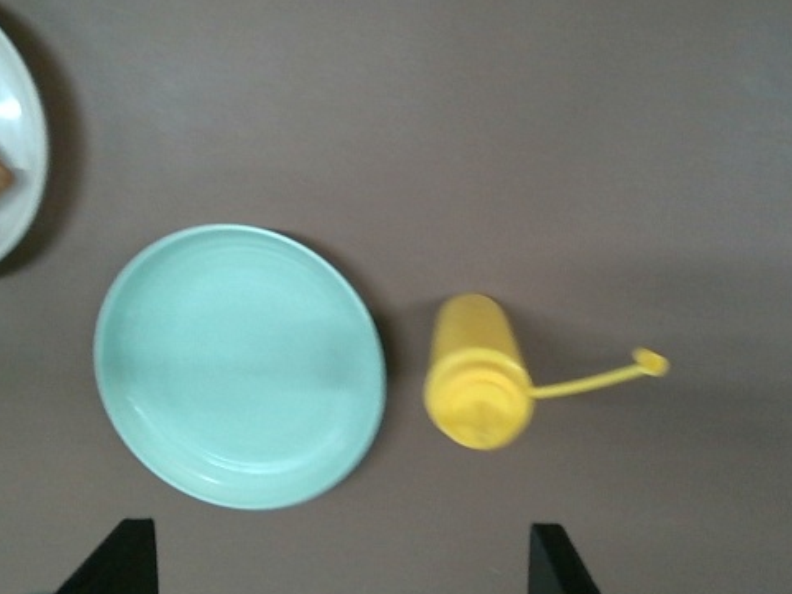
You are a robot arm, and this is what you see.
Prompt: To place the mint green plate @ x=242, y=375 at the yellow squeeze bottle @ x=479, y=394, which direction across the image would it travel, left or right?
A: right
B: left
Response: A: right

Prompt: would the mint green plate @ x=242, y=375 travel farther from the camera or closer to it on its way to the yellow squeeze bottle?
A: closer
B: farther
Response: A: closer

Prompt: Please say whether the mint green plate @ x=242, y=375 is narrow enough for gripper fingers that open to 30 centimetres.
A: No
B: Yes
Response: B: Yes

